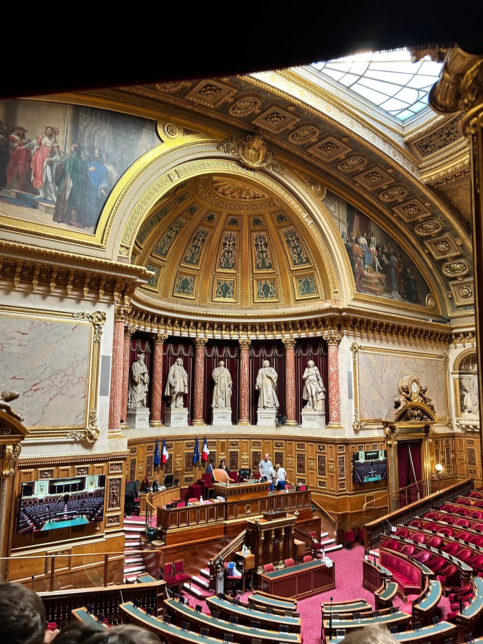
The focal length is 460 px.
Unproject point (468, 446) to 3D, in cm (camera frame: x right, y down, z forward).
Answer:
(1117, 613, 2258)

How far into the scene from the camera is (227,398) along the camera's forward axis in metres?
21.0

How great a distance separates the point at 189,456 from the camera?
19438 mm

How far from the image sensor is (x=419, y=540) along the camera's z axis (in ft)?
45.5

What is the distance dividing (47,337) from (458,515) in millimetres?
14993

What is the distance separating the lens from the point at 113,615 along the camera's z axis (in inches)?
377

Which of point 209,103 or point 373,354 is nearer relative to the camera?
point 209,103

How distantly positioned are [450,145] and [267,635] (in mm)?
17869

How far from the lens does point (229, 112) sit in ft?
52.8

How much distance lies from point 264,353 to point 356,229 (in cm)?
705

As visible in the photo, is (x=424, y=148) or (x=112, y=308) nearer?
(x=112, y=308)

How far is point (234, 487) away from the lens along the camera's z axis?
611 inches

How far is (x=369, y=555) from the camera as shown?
14414 millimetres

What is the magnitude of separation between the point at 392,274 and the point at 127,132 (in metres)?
13.6

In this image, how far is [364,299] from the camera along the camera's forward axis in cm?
2005

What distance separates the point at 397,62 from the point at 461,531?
51.2ft

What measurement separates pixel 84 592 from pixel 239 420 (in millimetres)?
11708

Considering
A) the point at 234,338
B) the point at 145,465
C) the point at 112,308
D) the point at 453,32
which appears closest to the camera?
the point at 453,32

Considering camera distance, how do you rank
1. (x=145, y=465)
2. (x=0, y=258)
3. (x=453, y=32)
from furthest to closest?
1. (x=145, y=465)
2. (x=0, y=258)
3. (x=453, y=32)

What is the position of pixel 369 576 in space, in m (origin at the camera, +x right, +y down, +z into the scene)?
(3.60, 7.17, 12.91)

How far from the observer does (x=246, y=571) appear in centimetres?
1303

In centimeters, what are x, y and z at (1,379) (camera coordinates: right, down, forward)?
(-584, 139, 1115)

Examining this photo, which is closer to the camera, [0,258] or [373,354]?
[0,258]
